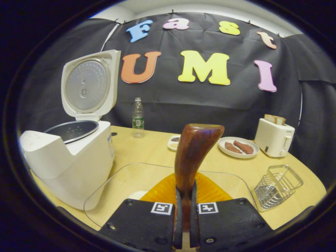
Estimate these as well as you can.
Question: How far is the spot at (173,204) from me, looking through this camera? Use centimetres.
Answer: About 6.6 centimetres.

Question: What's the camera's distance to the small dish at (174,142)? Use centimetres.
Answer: It's about 51.8 centimetres away.

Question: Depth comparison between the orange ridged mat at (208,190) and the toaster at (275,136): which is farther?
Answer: The toaster, it's more distant.

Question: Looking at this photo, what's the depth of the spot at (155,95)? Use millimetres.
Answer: 742 millimetres.

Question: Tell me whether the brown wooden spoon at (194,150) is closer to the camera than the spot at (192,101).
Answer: yes

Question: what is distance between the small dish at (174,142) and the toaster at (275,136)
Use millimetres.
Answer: Estimated: 476 millimetres.

